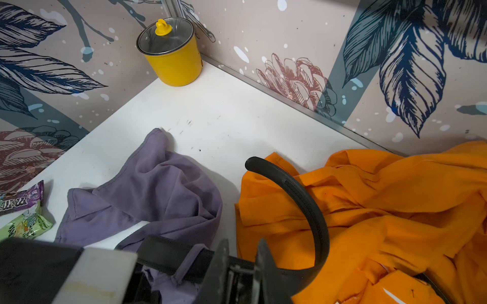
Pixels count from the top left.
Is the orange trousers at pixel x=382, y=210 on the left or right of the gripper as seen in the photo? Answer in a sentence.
To reach the orange trousers at pixel x=382, y=210, the hand has to go right.
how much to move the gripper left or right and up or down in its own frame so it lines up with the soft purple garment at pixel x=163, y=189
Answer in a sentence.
To line the gripper up with the soft purple garment at pixel x=163, y=189 in its own frame, it should move 176mm left and 153mm down.
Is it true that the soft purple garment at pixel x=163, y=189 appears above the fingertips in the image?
Yes.
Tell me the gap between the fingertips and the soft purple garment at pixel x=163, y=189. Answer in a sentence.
Measured from the fingertips, the soft purple garment at pixel x=163, y=189 is 333mm away.
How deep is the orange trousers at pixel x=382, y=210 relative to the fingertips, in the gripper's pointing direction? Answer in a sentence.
The axial distance from the jaws to the orange trousers at pixel x=382, y=210 is 164mm.
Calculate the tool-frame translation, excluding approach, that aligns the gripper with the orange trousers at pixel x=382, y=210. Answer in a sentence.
The alignment correction needed for the orange trousers at pixel x=382, y=210 in gripper coordinates is 244mm right and 134mm down.
